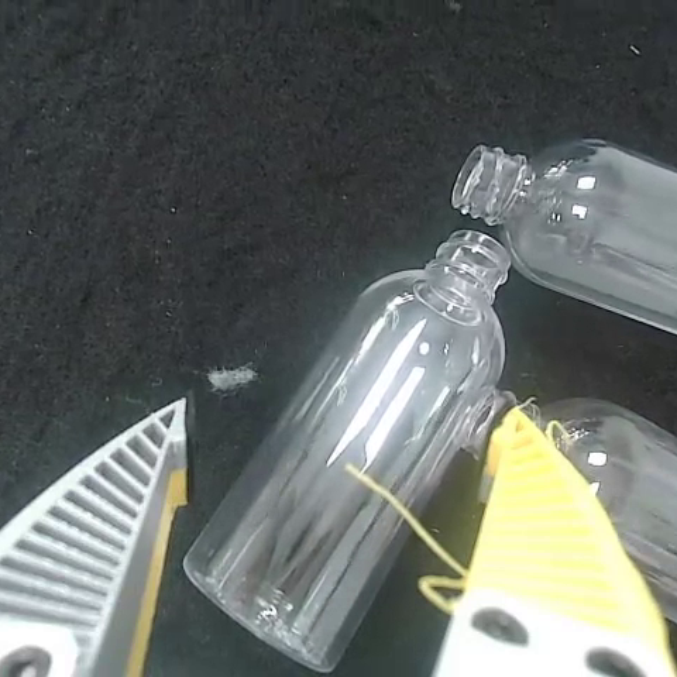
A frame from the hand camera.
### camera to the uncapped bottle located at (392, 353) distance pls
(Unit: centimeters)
14.8 centimeters

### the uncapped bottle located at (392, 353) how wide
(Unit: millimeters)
39 millimeters

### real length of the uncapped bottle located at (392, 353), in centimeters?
11.0 centimeters

